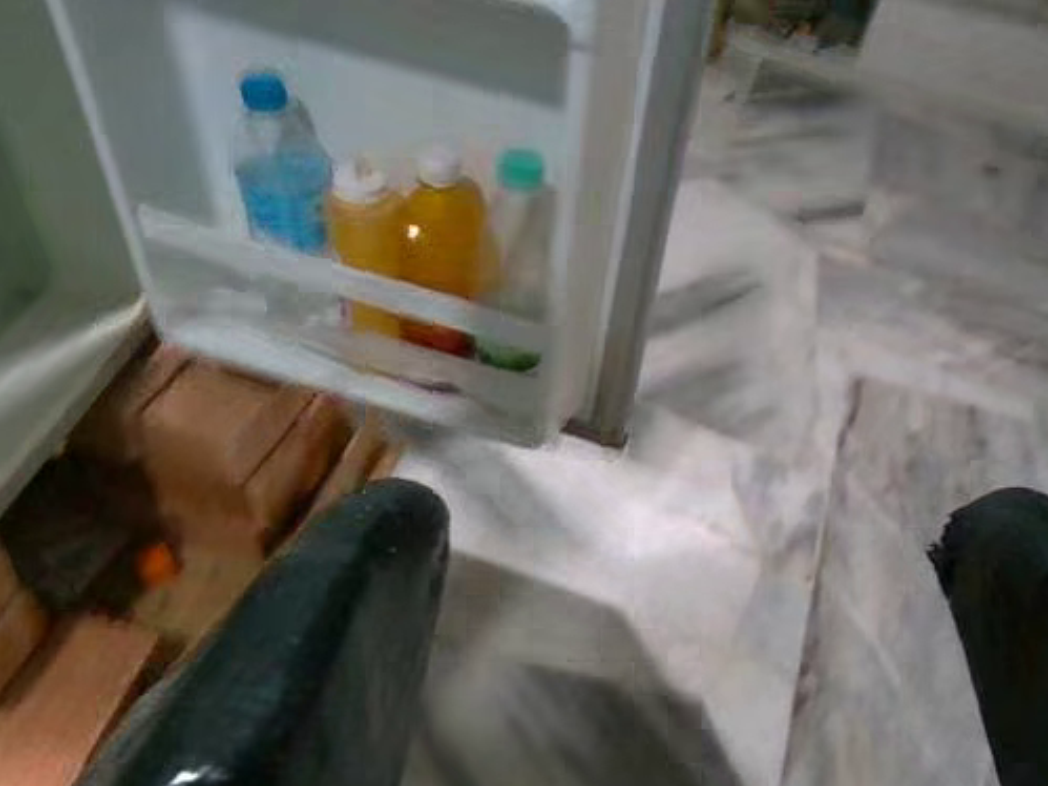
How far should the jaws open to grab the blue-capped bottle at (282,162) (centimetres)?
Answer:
It's about 6.3 cm across.
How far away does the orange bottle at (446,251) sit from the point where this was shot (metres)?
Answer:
Maybe 0.580 m.
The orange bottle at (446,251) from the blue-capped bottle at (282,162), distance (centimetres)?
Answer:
Somewhere around 11.8 cm.
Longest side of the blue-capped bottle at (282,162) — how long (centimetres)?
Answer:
around 11.1 cm
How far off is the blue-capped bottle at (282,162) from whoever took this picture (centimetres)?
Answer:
56.0 cm from the camera.
